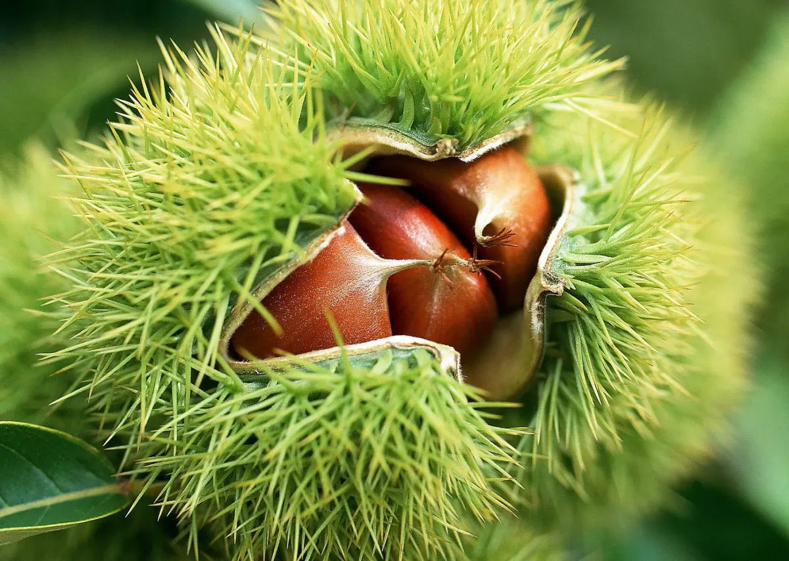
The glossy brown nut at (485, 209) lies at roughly 4.8 in from the camera.
